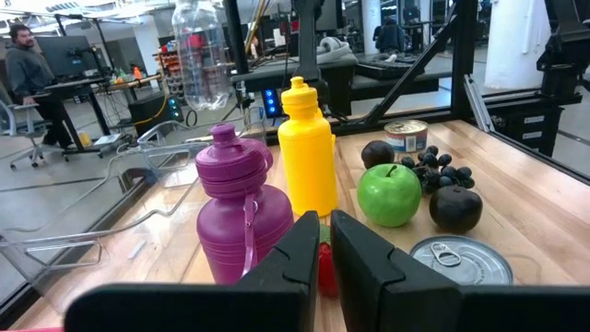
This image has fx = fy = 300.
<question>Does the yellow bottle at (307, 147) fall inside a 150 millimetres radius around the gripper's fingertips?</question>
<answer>no</answer>
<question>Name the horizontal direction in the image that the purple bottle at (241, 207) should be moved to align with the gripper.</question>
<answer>right</answer>
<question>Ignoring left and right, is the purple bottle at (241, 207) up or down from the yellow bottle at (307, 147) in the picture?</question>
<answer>down</answer>
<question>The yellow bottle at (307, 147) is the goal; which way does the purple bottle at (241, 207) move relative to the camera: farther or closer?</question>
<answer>farther</answer>
